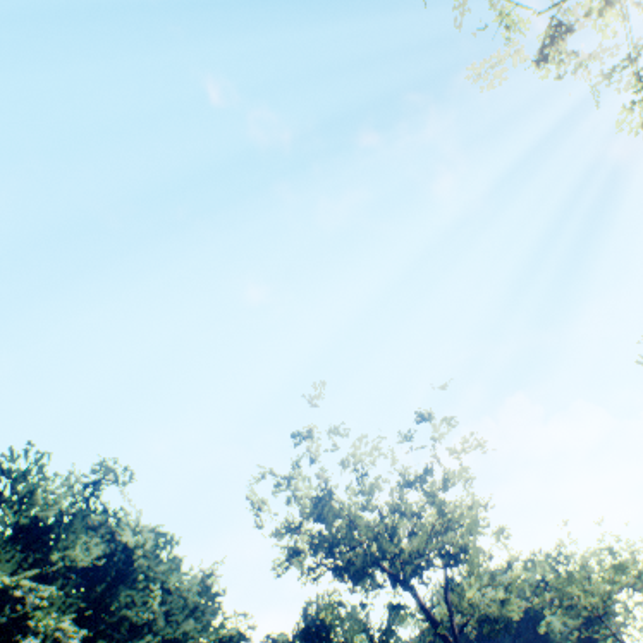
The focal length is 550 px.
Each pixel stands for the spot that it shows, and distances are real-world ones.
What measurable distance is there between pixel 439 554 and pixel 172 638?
1382 inches

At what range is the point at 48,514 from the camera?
164 ft

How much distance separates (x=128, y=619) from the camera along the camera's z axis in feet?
164

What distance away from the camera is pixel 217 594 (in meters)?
61.0

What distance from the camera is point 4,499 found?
48108 mm

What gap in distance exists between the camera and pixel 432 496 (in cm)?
3096

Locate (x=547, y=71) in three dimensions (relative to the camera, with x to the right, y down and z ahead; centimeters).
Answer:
(577, -623, 1330)

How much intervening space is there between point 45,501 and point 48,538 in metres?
3.14

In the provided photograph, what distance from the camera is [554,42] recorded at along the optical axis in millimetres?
11973

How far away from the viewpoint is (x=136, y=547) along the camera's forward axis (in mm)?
58385

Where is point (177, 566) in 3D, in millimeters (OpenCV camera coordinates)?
(-13031, 23584, 54263)

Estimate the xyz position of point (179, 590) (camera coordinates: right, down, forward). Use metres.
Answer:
(-14.28, 28.71, 60.08)

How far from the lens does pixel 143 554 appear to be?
55451 millimetres

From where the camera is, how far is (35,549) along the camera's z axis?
4795 centimetres
